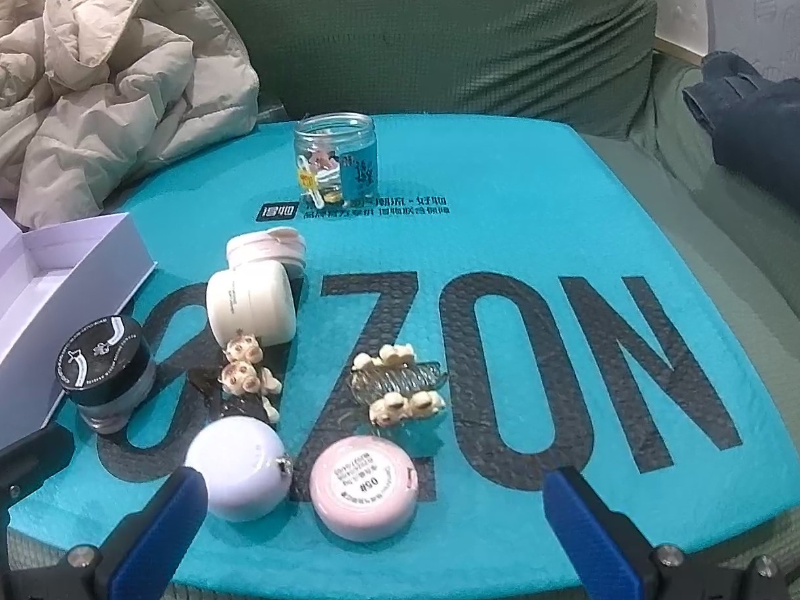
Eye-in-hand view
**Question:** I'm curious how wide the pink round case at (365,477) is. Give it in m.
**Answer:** approx. 0.049 m

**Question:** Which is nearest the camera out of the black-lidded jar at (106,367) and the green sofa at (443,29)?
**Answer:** the black-lidded jar

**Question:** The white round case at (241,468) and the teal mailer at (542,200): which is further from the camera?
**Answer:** the teal mailer

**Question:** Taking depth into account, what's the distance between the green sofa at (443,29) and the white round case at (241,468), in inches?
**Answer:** approx. 26.1 in

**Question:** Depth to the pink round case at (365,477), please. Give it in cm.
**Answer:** approx. 17.2 cm

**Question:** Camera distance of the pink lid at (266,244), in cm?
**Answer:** approx. 24.8 cm

